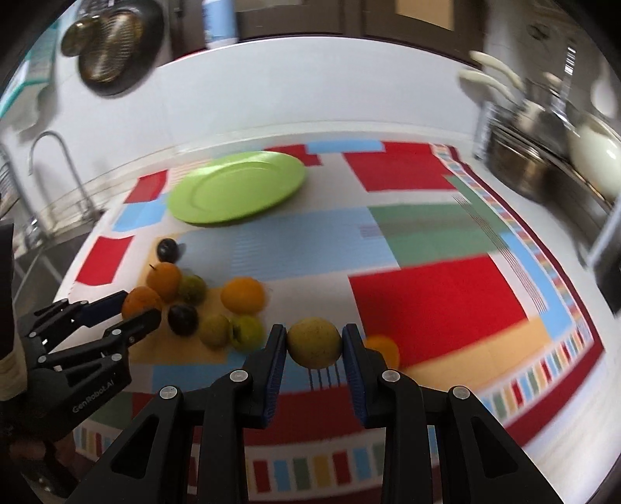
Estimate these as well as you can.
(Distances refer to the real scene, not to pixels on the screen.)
Q1. The spot at pixel (x=114, y=205) and the spot at pixel (x=441, y=126): distance?
A1. Straight line: 30.0 inches.

Q2. Estimate depth: the spot at pixel (x=406, y=211).
A2. It's 11.6 inches away.

Q3. closest to cam between the spot at pixel (x=189, y=154) and the spot at pixel (x=330, y=289)?
A3. The spot at pixel (x=330, y=289) is closer.

Q4. Do you think the spot at pixel (x=289, y=317) or the spot at pixel (x=114, y=205) is closer to the camera?
A4. The spot at pixel (x=289, y=317), by the look of it.

Q5. Tell me the distance from the viewpoint to the spot at pixel (x=441, y=126).
A5. 16.9 inches, roughly.

Q6. I'm wondering how far the spot at pixel (x=363, y=263) is from the spot at pixel (x=330, y=289).
A6. The distance is about 1.9 inches.

Q7. Kindly provide the distance between the spot at pixel (x=189, y=154) and the spot at pixel (x=406, y=211).
A7. Around 16.5 inches, point to point.

Q8. How far back from the lens is the spot at pixel (x=363, y=263)?
A8. Looks like 9.2 inches.

